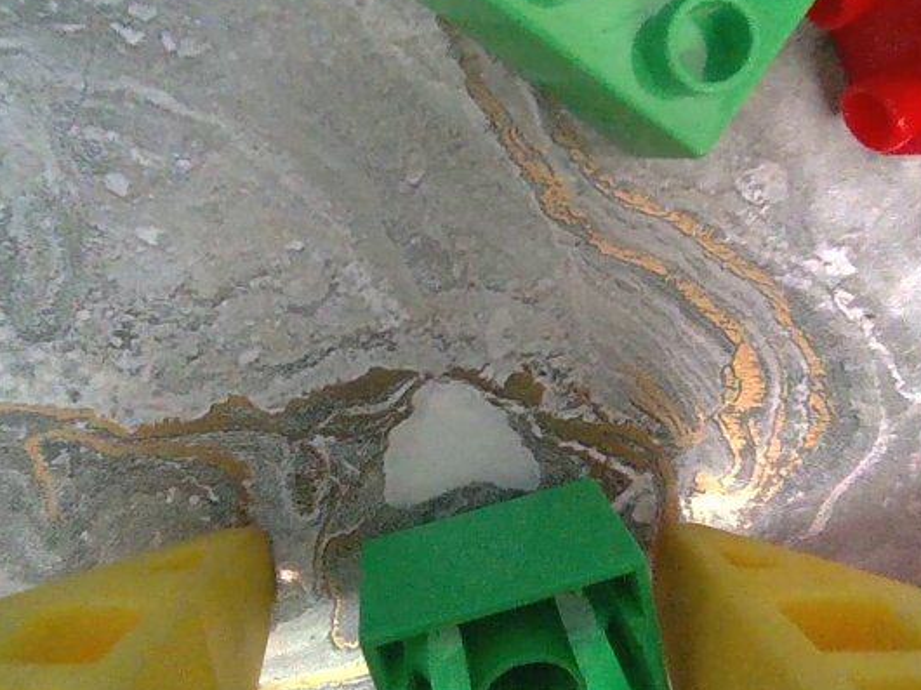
Would moving the bigger green lego at (647, 4) leftward in the camera view bring it horizontally closer to the small green lego at (508, 612)?
Yes.
With y measured downward from the top of the image, whose center has the lower y number, the small green lego at (508, 612) or the bigger green lego at (647, 4)?
The bigger green lego.
If detections are sorted by top-left-origin y in ascending order, which comes first, the small green lego at (508, 612) or the bigger green lego at (647, 4)?
The bigger green lego.
